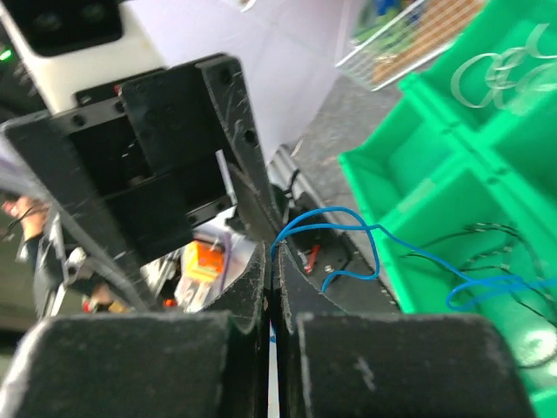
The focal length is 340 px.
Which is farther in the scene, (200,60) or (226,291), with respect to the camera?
(200,60)

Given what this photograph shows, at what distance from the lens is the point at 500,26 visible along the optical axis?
352 mm

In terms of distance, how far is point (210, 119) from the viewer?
18.2cm

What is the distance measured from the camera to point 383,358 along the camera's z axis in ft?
0.102

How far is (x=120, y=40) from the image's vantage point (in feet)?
0.515

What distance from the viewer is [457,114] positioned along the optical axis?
1.001 feet

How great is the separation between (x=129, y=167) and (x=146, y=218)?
30 millimetres

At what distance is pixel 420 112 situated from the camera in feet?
1.095

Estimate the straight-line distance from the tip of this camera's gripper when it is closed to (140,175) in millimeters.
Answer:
86

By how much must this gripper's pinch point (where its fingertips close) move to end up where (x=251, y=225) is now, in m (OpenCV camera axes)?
(-0.012, -0.009, 0.050)

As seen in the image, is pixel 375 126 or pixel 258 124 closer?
pixel 375 126

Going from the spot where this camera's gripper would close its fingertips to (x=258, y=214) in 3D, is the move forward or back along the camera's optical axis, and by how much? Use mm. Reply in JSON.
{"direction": "forward", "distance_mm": 32}

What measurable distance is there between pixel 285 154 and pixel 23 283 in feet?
14.772

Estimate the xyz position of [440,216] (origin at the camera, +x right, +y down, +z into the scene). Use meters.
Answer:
(0.149, 0.006, 0.307)

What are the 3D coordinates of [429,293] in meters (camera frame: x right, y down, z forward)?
(0.136, 0.075, 0.303)

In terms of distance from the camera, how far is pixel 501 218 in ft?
1.001

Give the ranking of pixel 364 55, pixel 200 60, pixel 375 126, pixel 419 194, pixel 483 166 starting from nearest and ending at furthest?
pixel 200 60, pixel 483 166, pixel 419 194, pixel 364 55, pixel 375 126

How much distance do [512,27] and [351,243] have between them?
0.306 meters

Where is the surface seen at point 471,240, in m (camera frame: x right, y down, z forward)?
(0.186, 0.030, 0.324)

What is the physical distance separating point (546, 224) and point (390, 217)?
0.132 m

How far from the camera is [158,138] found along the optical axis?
172mm

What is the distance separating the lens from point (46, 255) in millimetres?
682

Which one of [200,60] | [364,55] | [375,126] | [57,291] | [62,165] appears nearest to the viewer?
[62,165]

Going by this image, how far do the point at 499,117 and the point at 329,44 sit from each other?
1.682ft

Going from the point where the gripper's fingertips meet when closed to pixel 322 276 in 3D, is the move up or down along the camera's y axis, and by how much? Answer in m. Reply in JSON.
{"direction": "down", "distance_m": 0.081}

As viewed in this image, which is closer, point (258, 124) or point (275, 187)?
point (275, 187)

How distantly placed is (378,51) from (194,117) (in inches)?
15.64
